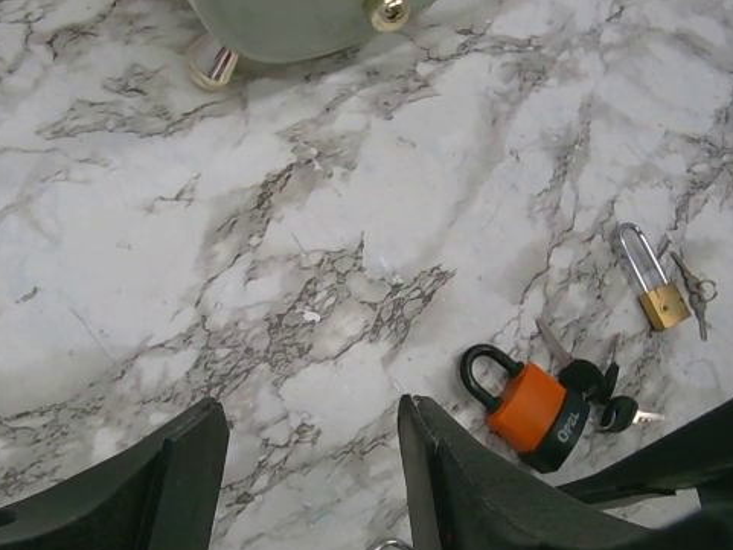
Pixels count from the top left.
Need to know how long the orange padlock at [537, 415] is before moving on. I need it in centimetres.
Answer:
About 6.9 cm, I think.
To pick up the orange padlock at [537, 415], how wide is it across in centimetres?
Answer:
It's about 4.3 cm across.
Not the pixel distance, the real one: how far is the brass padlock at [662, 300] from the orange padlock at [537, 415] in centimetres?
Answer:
Estimated: 14.2 cm.
